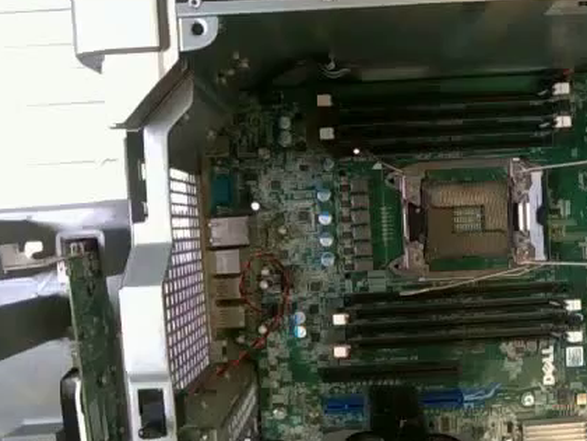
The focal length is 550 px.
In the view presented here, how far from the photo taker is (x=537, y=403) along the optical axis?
0.353 m

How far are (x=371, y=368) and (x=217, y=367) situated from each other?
101mm

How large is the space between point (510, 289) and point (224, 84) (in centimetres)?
22.2

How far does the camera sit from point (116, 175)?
1.343 feet

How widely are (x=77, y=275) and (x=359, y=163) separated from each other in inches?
7.34

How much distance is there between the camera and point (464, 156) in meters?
0.361

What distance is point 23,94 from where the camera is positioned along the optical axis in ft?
1.370

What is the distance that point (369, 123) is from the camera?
36.6cm

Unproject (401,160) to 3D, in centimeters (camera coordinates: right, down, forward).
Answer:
(7.3, -4.0, 36.4)

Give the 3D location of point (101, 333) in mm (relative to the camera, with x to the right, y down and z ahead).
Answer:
(-118, 70, 347)

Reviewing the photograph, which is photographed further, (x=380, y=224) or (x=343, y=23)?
(x=380, y=224)

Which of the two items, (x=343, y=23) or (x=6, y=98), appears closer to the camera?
(x=343, y=23)

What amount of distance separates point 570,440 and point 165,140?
1.049ft

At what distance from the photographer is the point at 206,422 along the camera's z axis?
0.269 metres

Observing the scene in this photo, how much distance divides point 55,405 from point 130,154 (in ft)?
0.822

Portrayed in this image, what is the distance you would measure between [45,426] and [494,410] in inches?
12.35

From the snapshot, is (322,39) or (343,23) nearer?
(343,23)

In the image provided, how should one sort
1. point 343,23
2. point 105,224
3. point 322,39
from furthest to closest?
point 105,224
point 322,39
point 343,23

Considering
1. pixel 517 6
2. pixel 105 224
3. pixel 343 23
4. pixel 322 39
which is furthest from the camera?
pixel 105 224

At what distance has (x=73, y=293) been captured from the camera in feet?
1.052

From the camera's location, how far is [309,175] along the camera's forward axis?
0.371 metres

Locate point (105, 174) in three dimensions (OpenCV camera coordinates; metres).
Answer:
(-0.133, -0.032, 0.410)

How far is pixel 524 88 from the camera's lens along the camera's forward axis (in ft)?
1.164
